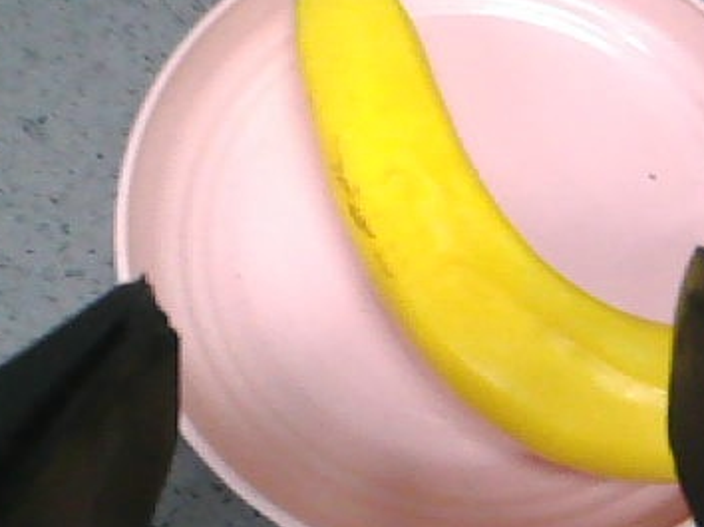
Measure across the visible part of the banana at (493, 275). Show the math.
Actual size ≈ 15.5 cm
Endpoints: (296, 32), (659, 480)
Apparent size = √((659 − 296)² + (480 − 32)²) = 577 px
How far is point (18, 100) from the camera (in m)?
0.296
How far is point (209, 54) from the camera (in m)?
0.285
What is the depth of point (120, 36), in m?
0.310
